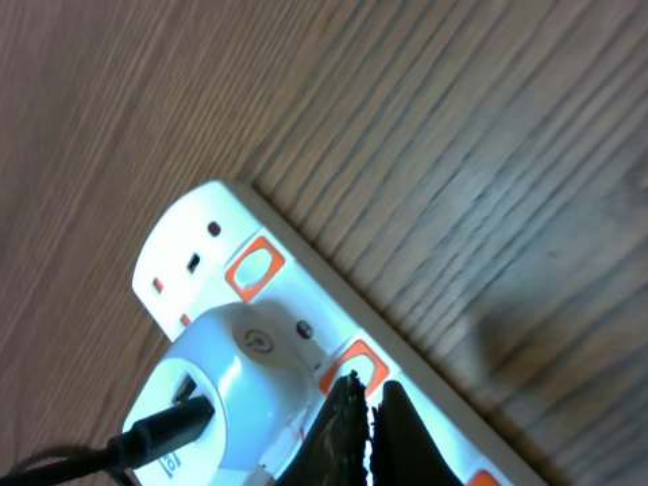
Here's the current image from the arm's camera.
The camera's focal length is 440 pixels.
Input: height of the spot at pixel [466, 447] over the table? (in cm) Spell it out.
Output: Two centimetres
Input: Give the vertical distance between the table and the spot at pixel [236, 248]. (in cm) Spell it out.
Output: Two centimetres
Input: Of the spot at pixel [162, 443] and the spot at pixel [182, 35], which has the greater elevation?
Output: The spot at pixel [162, 443]
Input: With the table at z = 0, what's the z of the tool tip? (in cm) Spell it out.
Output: Six centimetres
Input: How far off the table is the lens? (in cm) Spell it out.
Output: Fifteen centimetres
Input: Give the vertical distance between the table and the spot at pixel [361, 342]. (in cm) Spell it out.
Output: Two centimetres
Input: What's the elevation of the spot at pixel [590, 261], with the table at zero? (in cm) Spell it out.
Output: Zero centimetres
